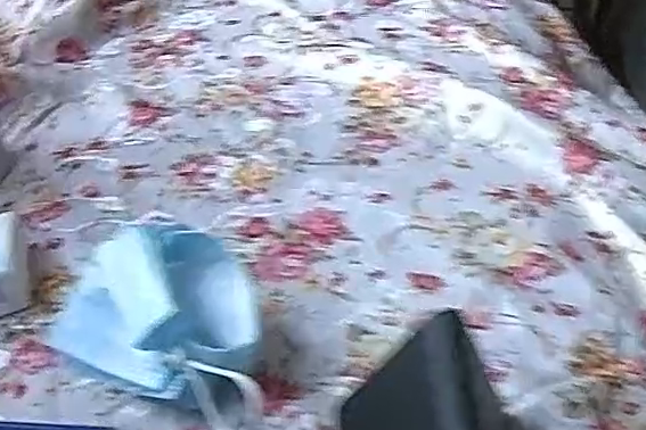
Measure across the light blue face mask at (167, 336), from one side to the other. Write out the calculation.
True size ≈ 6.8 cm
Opposite edges: (143, 394), (210, 235)
Size in pixels = √((210 − 143)² + (394 − 235)²) = 173 px
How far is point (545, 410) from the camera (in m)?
0.317
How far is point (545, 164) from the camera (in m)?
0.440
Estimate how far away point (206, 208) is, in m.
0.417
